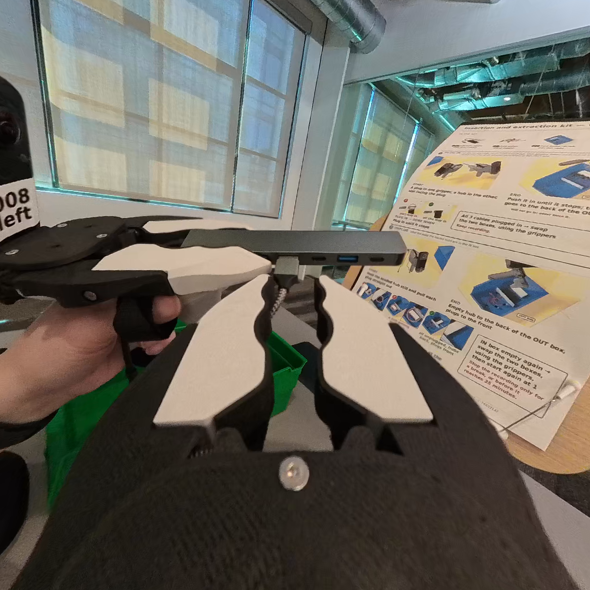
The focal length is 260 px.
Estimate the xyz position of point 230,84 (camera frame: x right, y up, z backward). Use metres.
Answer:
(-0.640, 2.119, -2.602)

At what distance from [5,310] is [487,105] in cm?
549.5

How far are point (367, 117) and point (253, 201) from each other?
2389 mm

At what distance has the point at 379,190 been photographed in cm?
481.2

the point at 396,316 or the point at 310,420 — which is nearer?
the point at 396,316

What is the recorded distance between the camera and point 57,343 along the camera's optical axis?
0.518 feet

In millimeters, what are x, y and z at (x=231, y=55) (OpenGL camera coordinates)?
(-607, 2334, -2515)

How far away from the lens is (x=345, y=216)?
14.597ft

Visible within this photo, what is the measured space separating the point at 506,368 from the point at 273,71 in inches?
142.41

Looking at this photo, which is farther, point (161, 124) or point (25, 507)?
point (161, 124)

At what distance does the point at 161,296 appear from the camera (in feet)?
0.492

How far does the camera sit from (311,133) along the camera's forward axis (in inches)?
128.12

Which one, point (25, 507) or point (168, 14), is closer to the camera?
point (25, 507)

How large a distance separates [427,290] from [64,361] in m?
0.386

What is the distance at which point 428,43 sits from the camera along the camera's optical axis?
2.304 meters

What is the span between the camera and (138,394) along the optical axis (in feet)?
0.232

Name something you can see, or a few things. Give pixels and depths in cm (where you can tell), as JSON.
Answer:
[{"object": "green bin", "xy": [282, 368]}, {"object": "grey USB plug", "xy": [287, 265], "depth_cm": 15.0}, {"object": "hub", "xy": [323, 242], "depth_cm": 15.7}]

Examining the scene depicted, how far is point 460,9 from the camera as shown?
2.103 m
